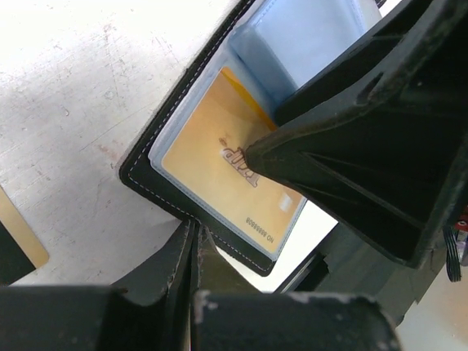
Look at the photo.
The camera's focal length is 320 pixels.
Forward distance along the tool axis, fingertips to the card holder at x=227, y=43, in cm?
I'd say 6.0 centimetres.
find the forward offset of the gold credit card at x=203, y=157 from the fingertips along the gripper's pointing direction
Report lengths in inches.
Around 0.8 inches to go.
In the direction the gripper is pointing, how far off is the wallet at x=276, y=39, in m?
Around 0.060 metres forward.
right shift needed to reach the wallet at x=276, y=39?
yes
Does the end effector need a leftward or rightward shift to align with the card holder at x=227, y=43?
For the card holder at x=227, y=43, it's right.
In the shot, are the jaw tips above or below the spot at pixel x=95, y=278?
In the shot, the jaw tips are above the spot at pixel x=95, y=278.
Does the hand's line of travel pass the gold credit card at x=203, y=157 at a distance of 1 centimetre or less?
no
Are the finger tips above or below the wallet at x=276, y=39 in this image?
In the image, the finger tips are below the wallet at x=276, y=39.
